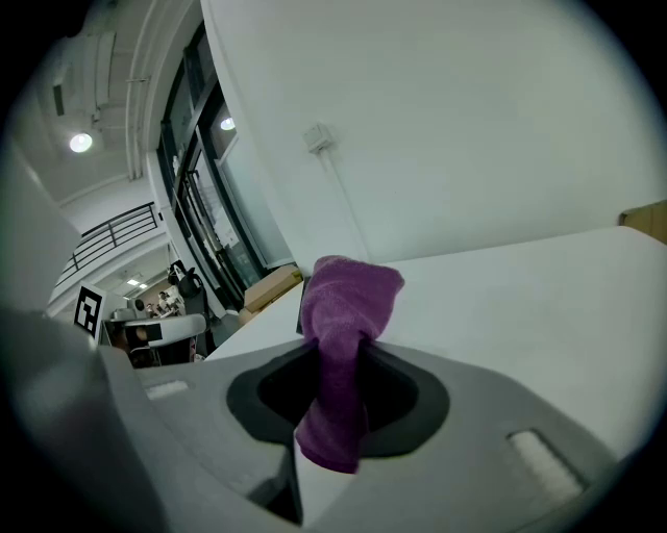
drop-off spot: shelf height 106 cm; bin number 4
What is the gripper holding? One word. Cloth
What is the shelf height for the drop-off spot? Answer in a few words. 106 cm
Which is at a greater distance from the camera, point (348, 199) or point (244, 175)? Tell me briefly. Point (244, 175) is further away.
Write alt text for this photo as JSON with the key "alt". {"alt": "Wrist camera view of a gripper above a white surface, with a pale wall and glass doors behind"}
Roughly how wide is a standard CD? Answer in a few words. About 12 cm
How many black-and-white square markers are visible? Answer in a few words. Just one
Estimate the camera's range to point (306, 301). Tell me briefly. Approximately 4.2 in.
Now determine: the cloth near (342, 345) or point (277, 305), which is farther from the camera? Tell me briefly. Point (277, 305), by depth.
